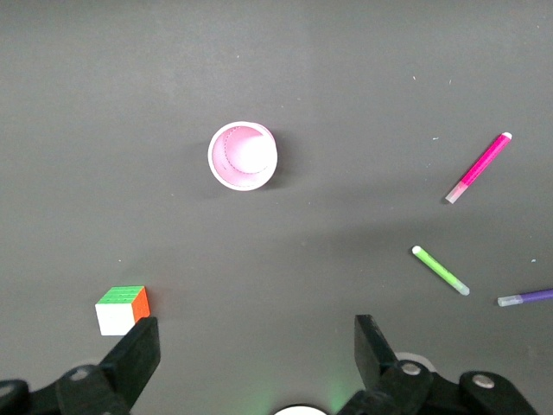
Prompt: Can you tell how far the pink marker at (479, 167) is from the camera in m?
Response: 0.525

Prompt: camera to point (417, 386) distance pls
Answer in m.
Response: 0.097

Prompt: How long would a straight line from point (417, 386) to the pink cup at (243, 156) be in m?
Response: 0.460

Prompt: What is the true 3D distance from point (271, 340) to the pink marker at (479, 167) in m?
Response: 0.465

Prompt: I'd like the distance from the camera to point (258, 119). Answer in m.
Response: 0.514

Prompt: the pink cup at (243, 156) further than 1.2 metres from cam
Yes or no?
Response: No.

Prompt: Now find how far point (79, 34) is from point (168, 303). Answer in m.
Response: 0.452

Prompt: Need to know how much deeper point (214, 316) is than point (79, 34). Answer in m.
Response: 0.131

